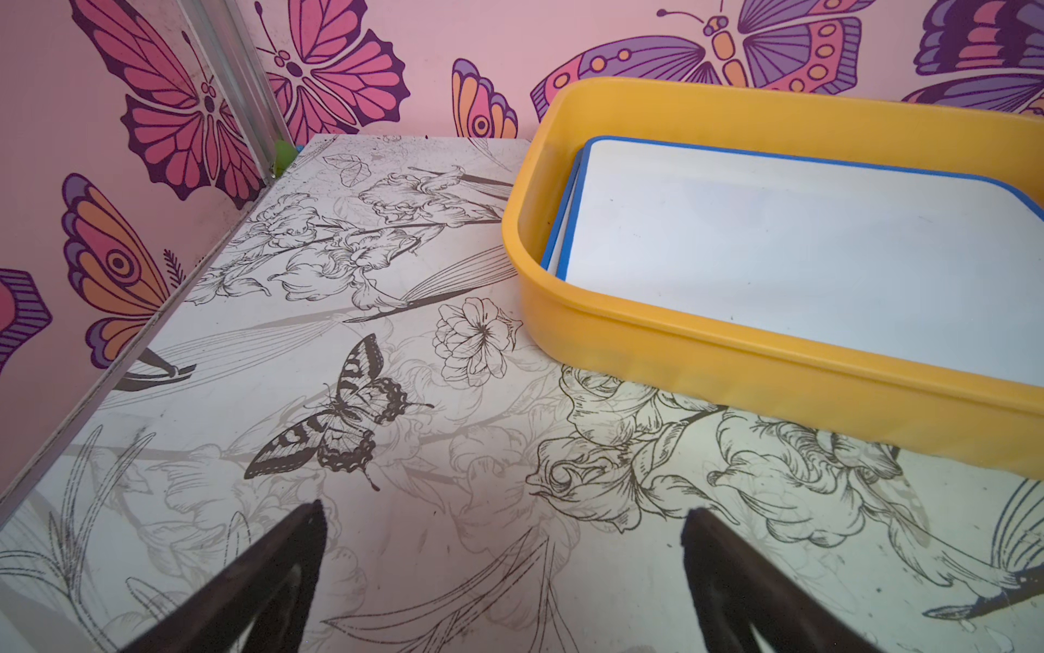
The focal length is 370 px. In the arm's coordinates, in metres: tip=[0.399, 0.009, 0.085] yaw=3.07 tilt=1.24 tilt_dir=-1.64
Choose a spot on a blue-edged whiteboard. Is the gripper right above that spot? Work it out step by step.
Blue-edged whiteboard: at (889, 262)
Spot straight below the gripper: (506, 587)
Offset right in the image ~ 0.230 m
Offset up in the image ~ 0.144 m
Image right, in the arm's axes = (cos(yaw), sin(yaw)) = (cos(3.07), sin(3.07)) = (-0.997, 0.072)
Image up, in the arm's axes = (-sin(yaw), cos(yaw)) = (-0.072, -0.997)
Move = offset right * image right + offset up * image up = 0.230 * (-0.997, 0.072) + 0.144 * (-0.072, -0.997) = (-0.240, -0.127) m
Target = tip + move = (0.399, 0.009) + (-0.240, -0.127) = (0.159, -0.118) m
Length of the move = sqrt((-0.240)**2 + (-0.127)**2) = 0.272 m
Lined up (within 0.02 m)? 0.272 >= 0.02, so no
